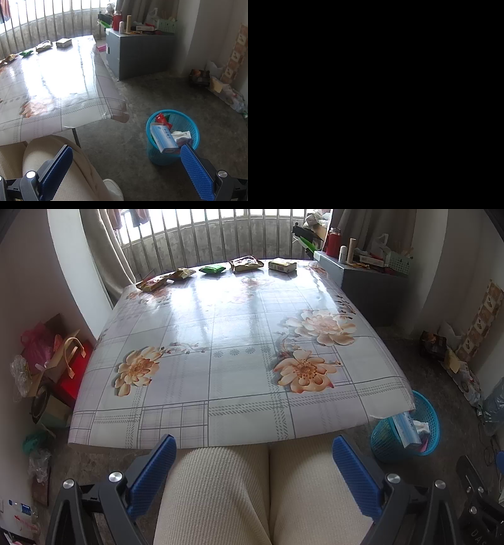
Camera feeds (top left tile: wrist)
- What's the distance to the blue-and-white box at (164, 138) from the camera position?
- 48.3 cm
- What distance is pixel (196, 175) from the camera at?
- 7.2 cm
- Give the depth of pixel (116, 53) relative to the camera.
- 104.5 cm
